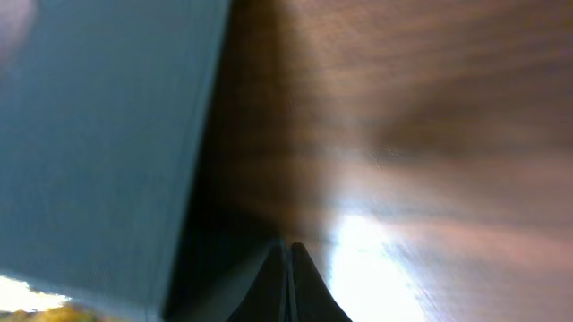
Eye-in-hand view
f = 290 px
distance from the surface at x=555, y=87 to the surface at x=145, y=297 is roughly 14.5 cm
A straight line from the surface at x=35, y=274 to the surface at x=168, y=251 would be 6.9 cm long.
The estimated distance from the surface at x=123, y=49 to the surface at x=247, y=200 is 9.6 cm.
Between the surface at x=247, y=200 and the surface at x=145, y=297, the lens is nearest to the surface at x=145, y=297.
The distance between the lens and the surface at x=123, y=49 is 13.5 cm.
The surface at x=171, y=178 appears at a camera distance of 9.4 cm.
